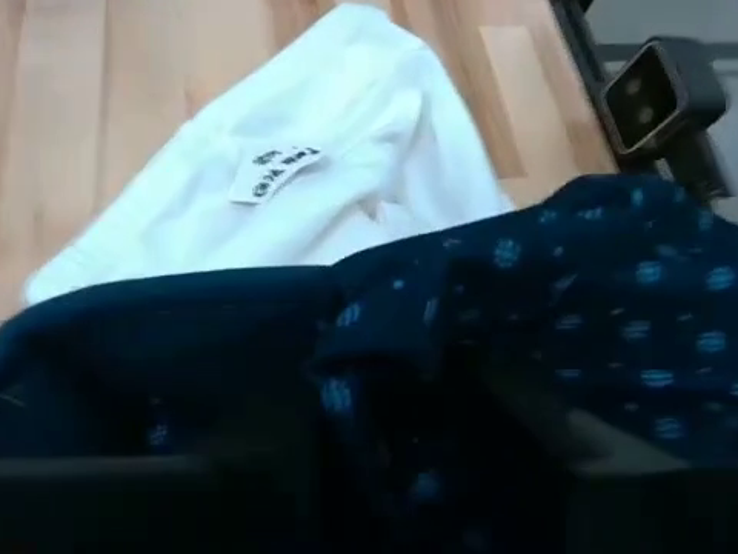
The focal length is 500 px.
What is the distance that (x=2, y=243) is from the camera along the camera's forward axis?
22.2 centimetres

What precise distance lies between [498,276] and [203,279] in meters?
0.061

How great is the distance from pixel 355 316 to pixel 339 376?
1.3cm

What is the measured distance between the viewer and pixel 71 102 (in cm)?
25.8

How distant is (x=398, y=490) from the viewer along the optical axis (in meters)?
0.086

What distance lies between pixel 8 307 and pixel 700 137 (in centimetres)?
33.6

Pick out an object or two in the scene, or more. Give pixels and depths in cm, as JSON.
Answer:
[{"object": "navy dotted cloth", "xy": [391, 387], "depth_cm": 8.6}]

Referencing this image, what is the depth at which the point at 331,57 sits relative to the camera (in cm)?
28.5

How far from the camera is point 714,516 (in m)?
0.041

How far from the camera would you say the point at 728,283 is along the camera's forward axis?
0.120 m

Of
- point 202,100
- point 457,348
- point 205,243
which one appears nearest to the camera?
point 457,348

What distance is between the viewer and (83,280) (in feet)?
0.679

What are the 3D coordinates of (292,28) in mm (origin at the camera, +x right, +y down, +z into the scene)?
(-47, -150, 300)

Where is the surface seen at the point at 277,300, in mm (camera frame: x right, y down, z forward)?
(-19, 5, 102)

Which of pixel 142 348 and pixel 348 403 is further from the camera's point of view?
pixel 142 348

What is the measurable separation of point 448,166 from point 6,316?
0.709ft

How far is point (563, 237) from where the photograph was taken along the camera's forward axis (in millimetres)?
106

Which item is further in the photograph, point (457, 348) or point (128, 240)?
point (128, 240)
